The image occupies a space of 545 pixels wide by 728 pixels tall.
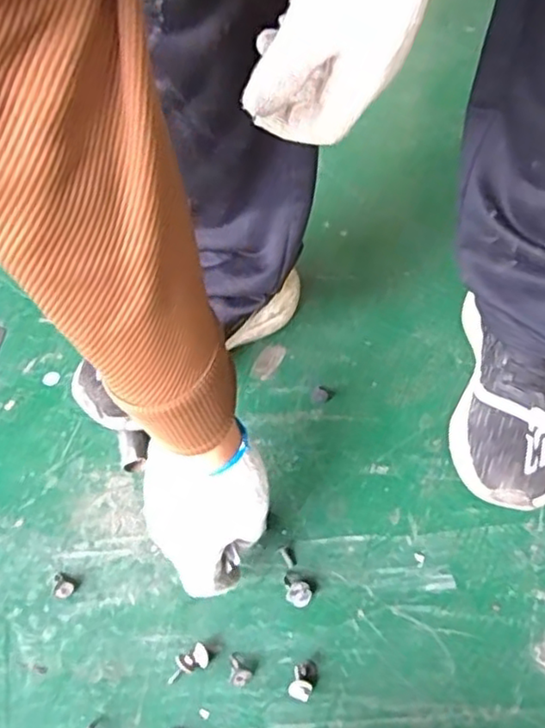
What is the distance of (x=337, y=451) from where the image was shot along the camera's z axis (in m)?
0.616

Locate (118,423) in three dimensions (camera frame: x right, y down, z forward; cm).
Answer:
(-13.8, 5.3, 59.0)

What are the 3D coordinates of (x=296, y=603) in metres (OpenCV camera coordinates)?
(0.019, 0.190, 0.516)

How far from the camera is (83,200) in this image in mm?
287

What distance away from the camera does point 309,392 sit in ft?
2.158

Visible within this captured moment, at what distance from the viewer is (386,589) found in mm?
530

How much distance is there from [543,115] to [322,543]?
0.382 m

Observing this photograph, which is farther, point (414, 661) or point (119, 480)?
point (119, 480)

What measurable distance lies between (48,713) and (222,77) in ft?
1.569

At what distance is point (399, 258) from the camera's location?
77.6cm

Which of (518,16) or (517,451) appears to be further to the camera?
(517,451)

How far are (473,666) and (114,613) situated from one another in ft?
0.939

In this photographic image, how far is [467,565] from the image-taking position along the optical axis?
1.768 feet

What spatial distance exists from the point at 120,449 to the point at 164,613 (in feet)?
0.520

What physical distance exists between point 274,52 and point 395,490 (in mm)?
378

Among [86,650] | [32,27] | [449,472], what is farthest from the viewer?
[449,472]

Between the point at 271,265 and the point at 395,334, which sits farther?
the point at 395,334

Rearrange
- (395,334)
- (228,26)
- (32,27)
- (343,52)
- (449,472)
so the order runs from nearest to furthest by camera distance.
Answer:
(32,27), (343,52), (228,26), (449,472), (395,334)

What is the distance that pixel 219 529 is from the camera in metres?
0.456

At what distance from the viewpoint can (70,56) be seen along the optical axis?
0.823 ft

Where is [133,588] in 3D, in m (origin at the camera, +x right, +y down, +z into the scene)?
(-0.115, 0.187, 0.546)

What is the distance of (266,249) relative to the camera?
22.74 inches

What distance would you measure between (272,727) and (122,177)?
0.397m
